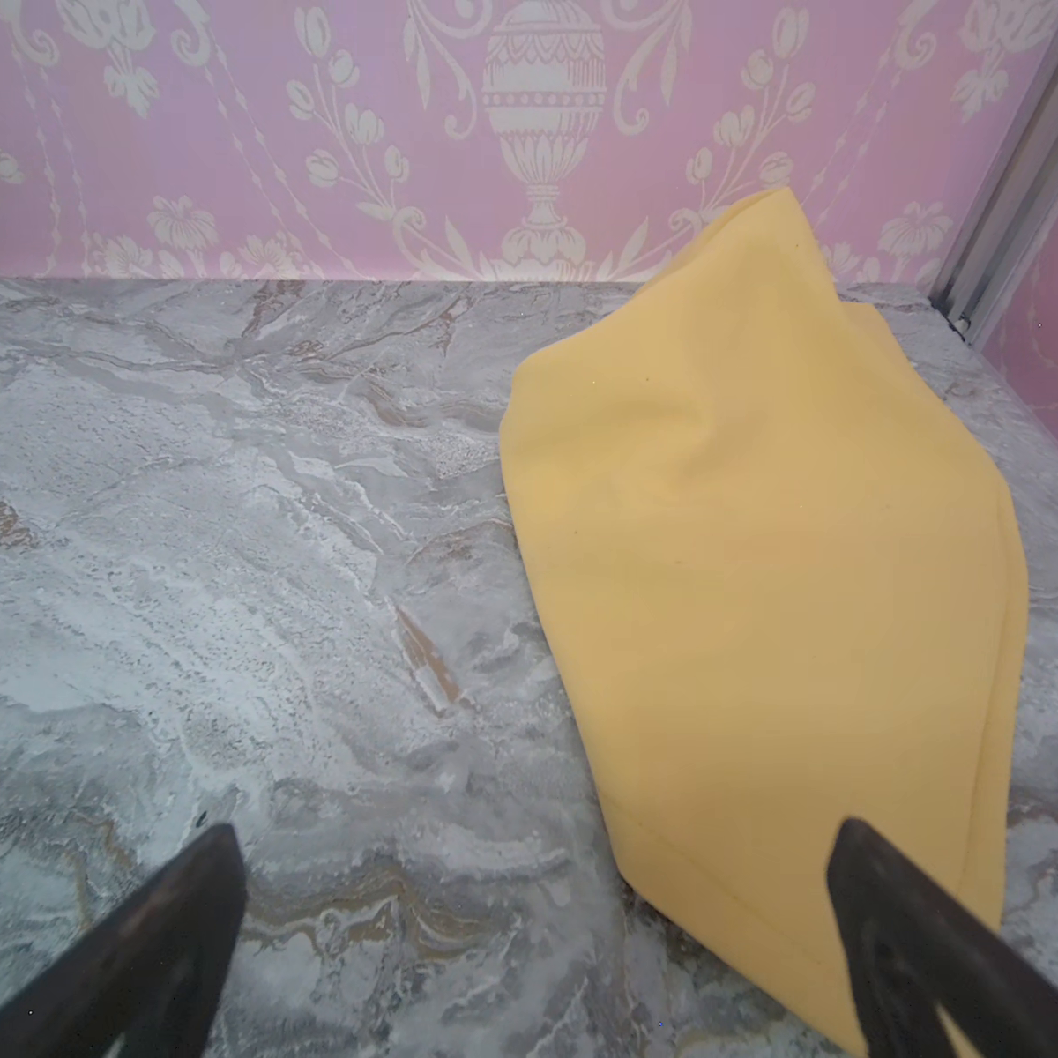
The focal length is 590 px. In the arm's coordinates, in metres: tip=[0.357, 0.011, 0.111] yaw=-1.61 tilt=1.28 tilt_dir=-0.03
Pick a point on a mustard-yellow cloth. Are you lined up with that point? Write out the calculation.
Mustard-yellow cloth: pixel (758, 501)
Spot straight below the gripper: (527, 992)
Error right in the image ≈ 0.092 m
Error up in the image ≈ 0.138 m
Image right, in the arm's axes = (cos(yaw), sin(yaw)) = (cos(-1.61), sin(-1.61)) = (-0.039, -0.999)
Image up, in the arm's axes = (-sin(yaw), cos(yaw)) = (0.999, -0.039)
Move = error right × image right + error up × image up = 0.092 × (-0.039, -0.999) + 0.138 × (0.999, -0.039) = (0.134, -0.097) m
New position = tip + move = (0.357, 0.011) + (0.134, -0.097) = (0.491, -0.086) m
Length of the move = √(0.134² + (-0.097)²) = 0.165 m
Lined up (within 0.02 m)? 0.165 ≥ 0.02, so no
